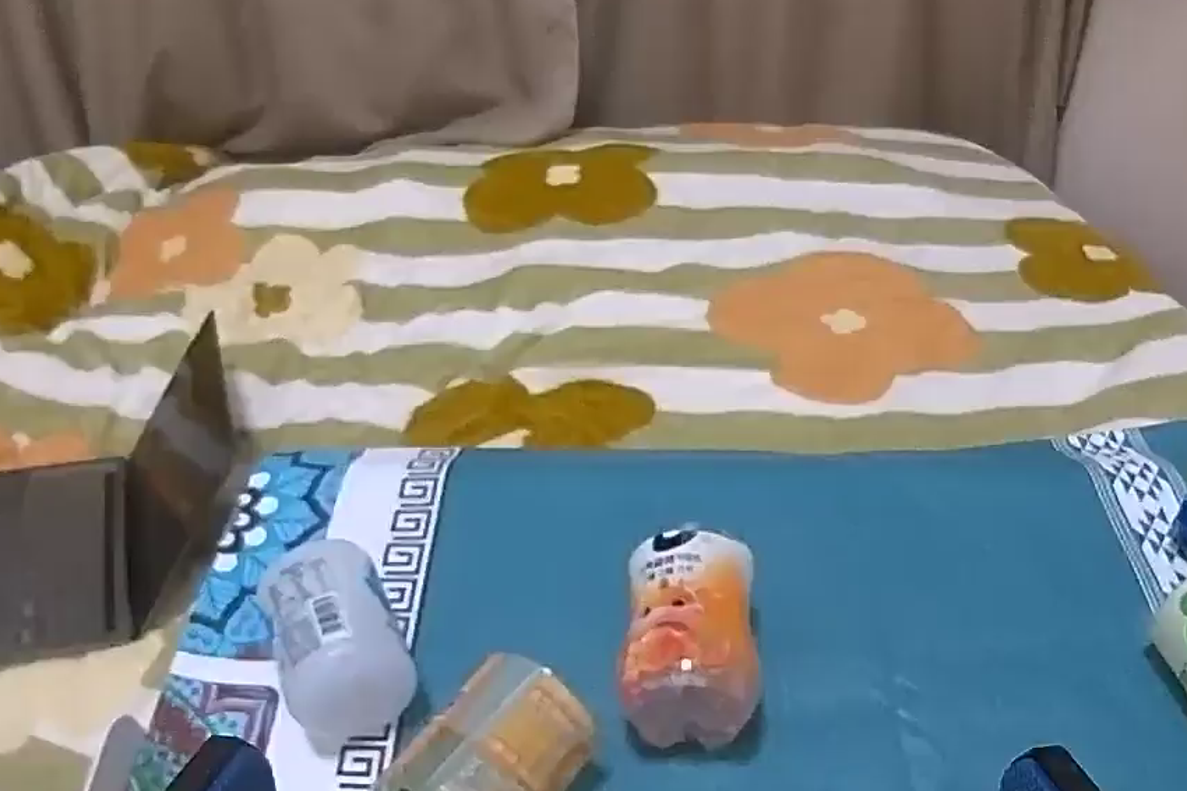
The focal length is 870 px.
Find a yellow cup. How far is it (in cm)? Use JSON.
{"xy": [490, 769], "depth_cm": 30.5}
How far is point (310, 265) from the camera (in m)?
1.033
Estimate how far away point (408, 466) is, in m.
0.502
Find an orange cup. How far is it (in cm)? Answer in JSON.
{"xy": [689, 646], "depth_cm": 34.0}
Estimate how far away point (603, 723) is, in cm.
38.0
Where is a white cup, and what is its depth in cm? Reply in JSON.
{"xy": [340, 642], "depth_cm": 34.0}
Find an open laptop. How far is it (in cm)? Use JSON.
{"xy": [88, 539], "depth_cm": 72.3}
